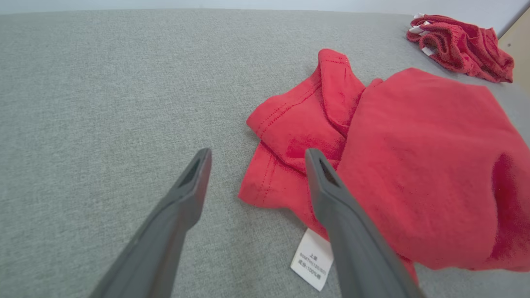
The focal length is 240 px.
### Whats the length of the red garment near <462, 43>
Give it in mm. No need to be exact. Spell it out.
One hundred sixty-six millimetres

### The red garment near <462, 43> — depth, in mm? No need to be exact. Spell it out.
Three hundred thirty-seven millimetres

